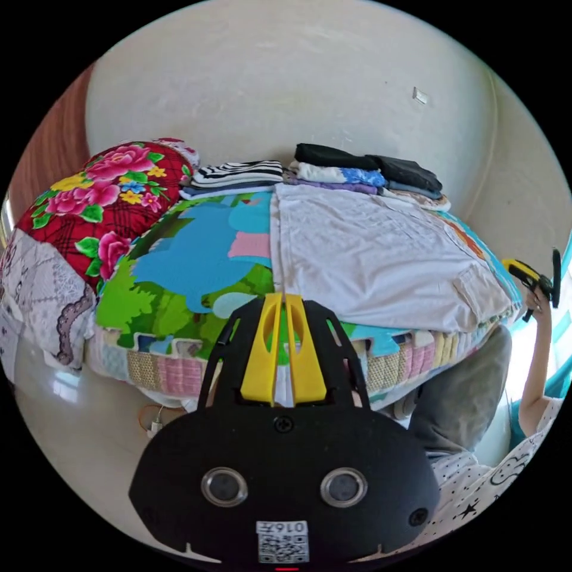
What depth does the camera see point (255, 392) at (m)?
0.060 m
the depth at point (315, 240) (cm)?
37.0 cm
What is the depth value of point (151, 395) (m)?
0.217 m
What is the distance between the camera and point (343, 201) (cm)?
54.5 cm
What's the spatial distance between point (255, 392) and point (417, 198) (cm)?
103.0 cm
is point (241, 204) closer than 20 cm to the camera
No
